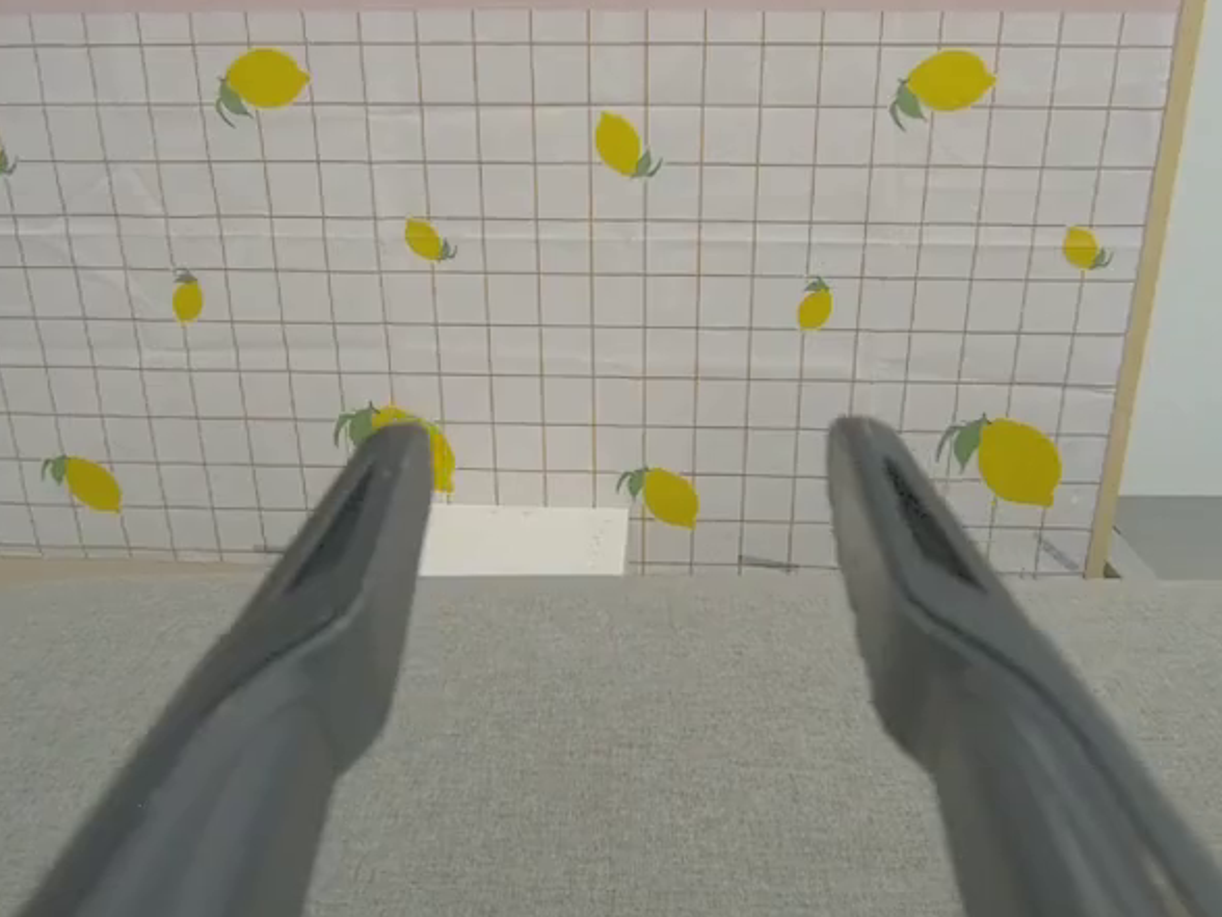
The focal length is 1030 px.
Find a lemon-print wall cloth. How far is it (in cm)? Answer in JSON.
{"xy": [609, 321], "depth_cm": 98.0}
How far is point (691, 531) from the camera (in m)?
1.057
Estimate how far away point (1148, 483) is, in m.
1.177
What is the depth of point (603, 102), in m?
0.906
